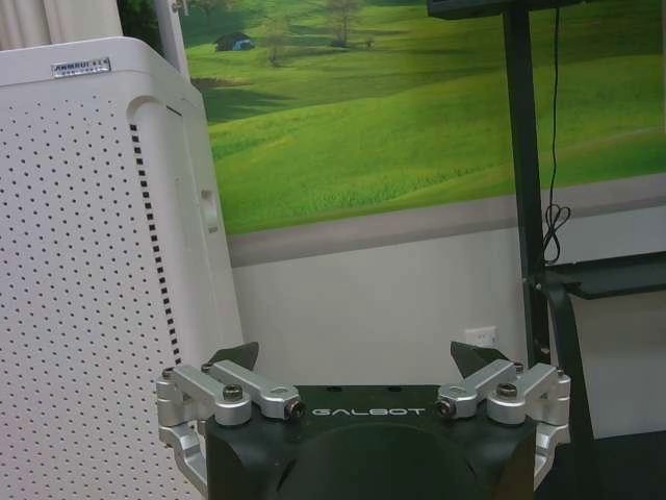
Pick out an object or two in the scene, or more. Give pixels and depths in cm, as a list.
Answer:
- white perforated box (95, 293): 52.0 cm

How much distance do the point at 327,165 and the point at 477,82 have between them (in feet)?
1.38

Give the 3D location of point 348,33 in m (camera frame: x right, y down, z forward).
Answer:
(0.033, -0.536, 0.983)

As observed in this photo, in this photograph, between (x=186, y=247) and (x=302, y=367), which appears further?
(x=302, y=367)

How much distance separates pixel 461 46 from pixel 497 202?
0.39 m

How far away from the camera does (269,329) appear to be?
1091mm

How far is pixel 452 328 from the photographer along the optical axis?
1095 millimetres

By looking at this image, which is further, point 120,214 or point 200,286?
point 200,286

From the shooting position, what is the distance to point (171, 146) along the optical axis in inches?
21.69

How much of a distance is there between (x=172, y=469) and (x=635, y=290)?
86.6cm

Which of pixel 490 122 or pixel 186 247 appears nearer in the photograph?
pixel 186 247

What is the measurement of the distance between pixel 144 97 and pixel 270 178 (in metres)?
0.53

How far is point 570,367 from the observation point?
833 mm

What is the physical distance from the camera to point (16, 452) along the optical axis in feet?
1.81

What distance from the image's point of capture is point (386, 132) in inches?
40.05

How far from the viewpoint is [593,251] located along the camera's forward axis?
1066 millimetres

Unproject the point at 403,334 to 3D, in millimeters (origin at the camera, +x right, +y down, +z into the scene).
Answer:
(184, 212, 1096)

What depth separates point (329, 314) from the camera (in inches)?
42.75
